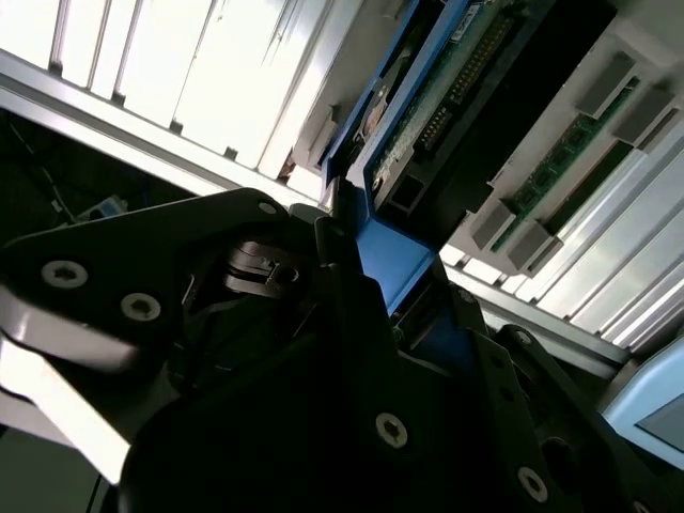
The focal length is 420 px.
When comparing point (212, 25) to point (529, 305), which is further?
point (529, 305)

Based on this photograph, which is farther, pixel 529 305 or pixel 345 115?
pixel 529 305

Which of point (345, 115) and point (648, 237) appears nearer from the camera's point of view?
point (345, 115)

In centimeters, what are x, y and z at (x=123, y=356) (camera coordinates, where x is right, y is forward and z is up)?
(-3.2, 6.2, -1.5)

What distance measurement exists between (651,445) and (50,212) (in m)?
1.422

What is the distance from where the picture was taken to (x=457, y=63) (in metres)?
0.117

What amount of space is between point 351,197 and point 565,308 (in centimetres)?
30.4

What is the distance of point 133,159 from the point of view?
29.7 centimetres

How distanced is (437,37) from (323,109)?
0.152m

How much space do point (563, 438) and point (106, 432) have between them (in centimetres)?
9.4

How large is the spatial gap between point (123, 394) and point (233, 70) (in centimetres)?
25.2

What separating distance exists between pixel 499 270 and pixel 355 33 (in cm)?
21.4

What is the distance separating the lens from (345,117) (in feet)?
0.917

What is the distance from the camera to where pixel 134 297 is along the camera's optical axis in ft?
0.226

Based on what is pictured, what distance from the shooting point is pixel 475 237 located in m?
0.318

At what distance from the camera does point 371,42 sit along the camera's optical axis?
0.259 m

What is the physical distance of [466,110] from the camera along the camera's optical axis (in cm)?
10.8

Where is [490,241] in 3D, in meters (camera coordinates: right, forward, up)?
(0.107, 0.302, 0.010)

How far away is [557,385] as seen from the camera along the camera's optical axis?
10.7 centimetres

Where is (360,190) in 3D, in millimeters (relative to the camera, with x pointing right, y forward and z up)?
(7, 139, 21)

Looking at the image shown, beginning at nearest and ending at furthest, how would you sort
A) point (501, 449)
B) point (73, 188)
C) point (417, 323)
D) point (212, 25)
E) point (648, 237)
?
point (501, 449)
point (417, 323)
point (212, 25)
point (648, 237)
point (73, 188)

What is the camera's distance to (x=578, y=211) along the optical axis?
0.298 m

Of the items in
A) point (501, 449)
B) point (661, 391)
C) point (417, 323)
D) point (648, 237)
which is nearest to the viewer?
point (501, 449)
